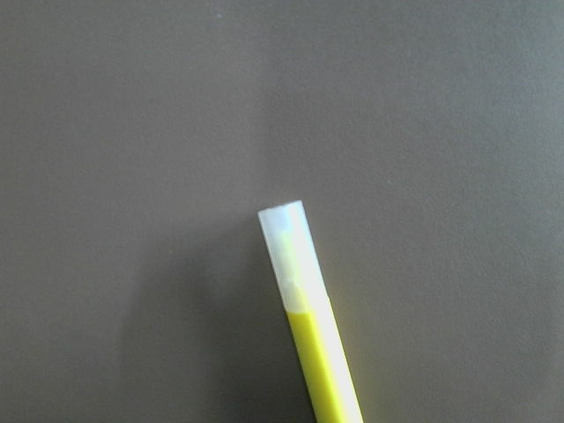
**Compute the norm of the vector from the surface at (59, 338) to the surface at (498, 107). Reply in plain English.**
Taking depth into account, the surface at (59, 338) and the surface at (498, 107) are 7.0 in apart.

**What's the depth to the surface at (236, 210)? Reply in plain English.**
The camera is separated from the surface at (236, 210) by 5.7 in.

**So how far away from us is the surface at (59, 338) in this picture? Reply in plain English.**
Seen from the camera, the surface at (59, 338) lies at a depth of 5.8 in.

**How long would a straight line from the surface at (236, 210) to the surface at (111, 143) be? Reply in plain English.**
A string stretched from the surface at (236, 210) to the surface at (111, 143) would measure 2.0 in.

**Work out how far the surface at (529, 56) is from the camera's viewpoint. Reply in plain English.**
From where the picture was taken, the surface at (529, 56) is about 5.7 in away.

